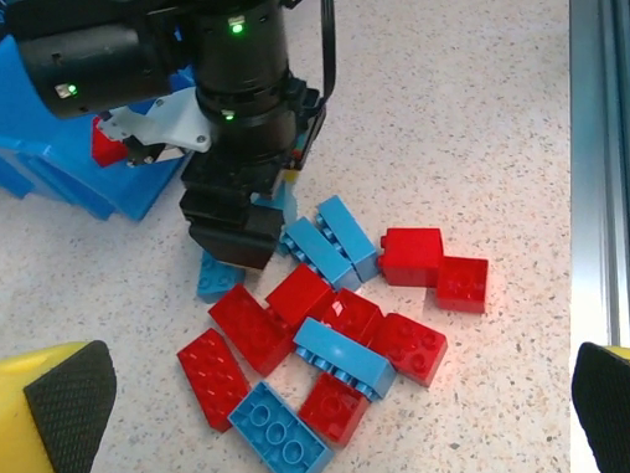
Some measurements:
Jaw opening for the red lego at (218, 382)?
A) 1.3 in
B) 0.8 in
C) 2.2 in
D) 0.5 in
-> A)
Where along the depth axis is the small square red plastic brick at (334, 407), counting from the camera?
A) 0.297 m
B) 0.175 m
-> A)
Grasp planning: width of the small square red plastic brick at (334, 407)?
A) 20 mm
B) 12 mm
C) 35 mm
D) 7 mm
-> C)
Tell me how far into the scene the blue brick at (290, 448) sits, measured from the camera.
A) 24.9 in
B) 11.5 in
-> B)
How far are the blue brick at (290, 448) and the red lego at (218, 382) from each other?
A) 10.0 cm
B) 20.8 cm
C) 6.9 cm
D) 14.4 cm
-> C)
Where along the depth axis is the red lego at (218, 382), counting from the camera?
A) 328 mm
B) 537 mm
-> A)
